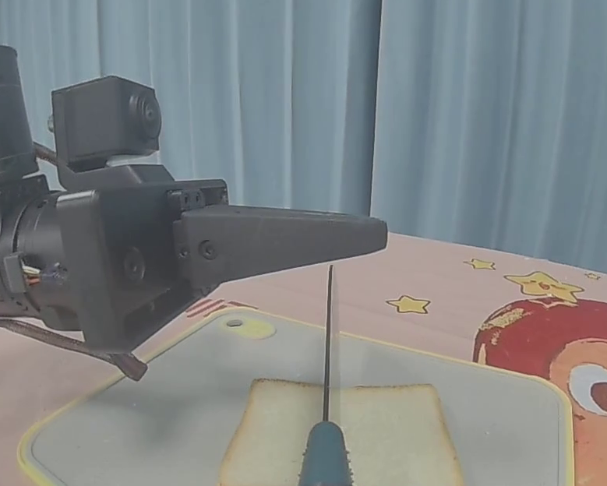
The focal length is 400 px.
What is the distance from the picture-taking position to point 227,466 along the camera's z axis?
15.3 centimetres

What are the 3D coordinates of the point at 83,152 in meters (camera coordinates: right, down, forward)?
(-0.082, -0.037, 0.146)

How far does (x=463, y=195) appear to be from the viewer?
0.956 m

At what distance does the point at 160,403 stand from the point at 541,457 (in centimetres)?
20.3

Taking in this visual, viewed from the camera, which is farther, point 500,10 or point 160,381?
point 500,10

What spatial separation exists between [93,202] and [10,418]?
7.12 inches

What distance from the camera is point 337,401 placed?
0.646 feet

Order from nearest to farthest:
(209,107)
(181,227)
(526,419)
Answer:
(181,227) → (526,419) → (209,107)

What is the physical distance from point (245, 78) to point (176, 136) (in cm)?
38.4

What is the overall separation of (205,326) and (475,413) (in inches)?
7.83

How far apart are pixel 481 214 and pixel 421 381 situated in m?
0.848

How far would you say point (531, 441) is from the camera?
0.545 feet

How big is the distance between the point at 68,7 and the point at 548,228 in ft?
6.760

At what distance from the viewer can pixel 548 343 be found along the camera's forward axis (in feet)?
0.876

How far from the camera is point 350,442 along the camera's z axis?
6.54 inches

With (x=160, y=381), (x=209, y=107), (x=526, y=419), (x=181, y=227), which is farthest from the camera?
(x=209, y=107)

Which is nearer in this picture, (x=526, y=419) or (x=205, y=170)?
(x=526, y=419)

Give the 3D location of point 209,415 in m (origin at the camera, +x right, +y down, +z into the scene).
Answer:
(-0.050, 0.089, 0.197)

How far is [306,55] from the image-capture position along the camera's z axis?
1.092 m

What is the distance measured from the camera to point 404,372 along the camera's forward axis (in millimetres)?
232

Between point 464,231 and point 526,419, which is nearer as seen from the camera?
point 526,419

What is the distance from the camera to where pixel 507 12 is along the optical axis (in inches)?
33.22

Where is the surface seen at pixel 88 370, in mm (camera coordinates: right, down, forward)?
(-145, 79, 244)
